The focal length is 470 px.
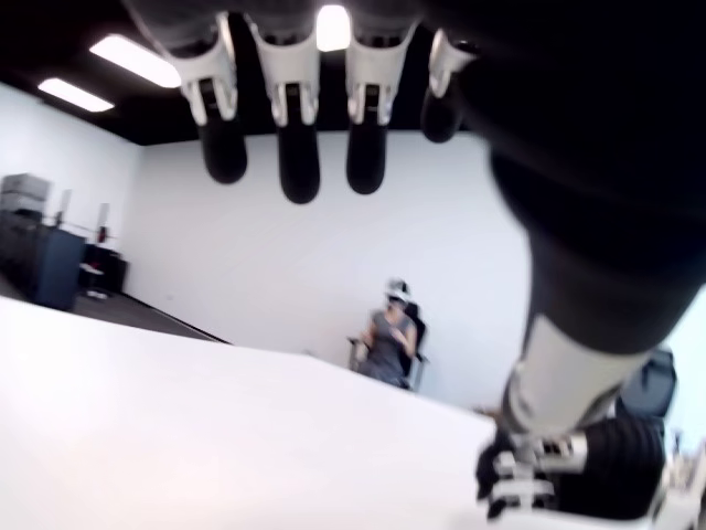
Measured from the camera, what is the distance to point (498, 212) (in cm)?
402.2

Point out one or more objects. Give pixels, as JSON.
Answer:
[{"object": "seated person", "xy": [388, 343]}]
